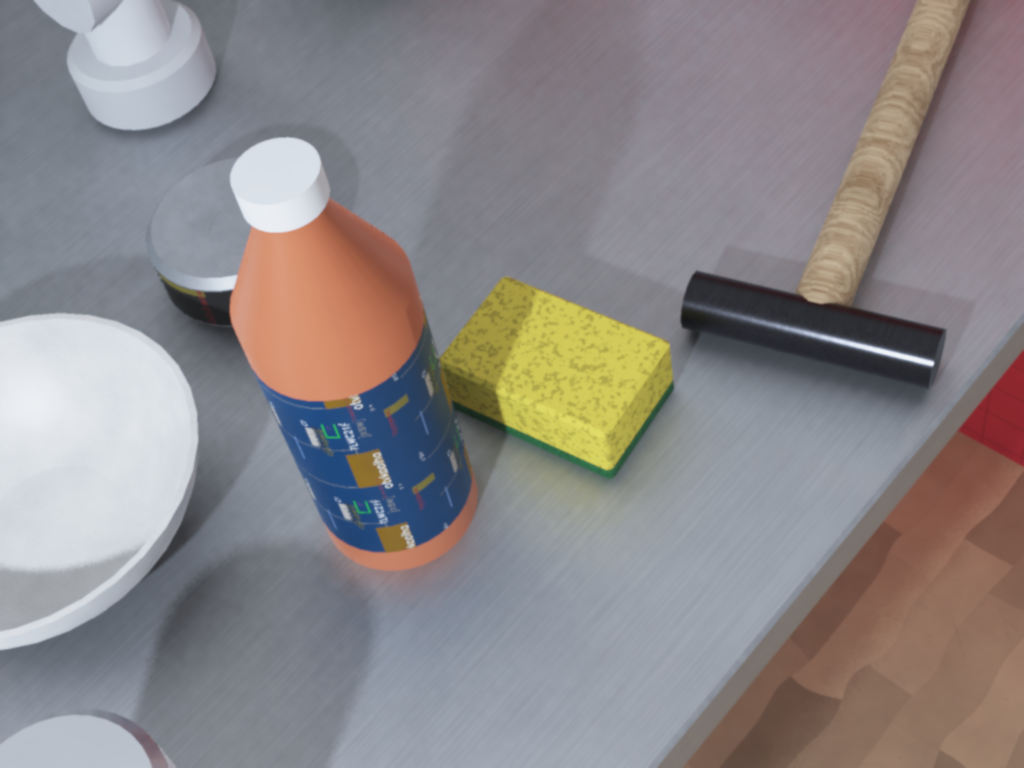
How distant is pixel x=923, y=755 from the hammer located at x=849, y=238?
(a) 166 centimetres
(b) 79 centimetres

(b)

How distant is pixel x=345, y=38 from the bottle located at x=348, y=364?
(a) 25 centimetres
(b) 16 centimetres
(c) 37 centimetres

(c)

How distant is the sponge located at x=558, y=375 from pixel x=348, y=513?
(a) 21 centimetres
(b) 11 centimetres
(c) 40 centimetres
(d) 6 centimetres

(b)

How distant is pixel x=375, y=132 from pixel x=250, y=422?
(a) 18 centimetres
(b) 39 centimetres

(a)

How distant is pixel x=726, y=739 from pixel x=14, y=305?
(a) 170 centimetres
(b) 721 centimetres
(c) 350 centimetres
(d) 82 centimetres

(d)

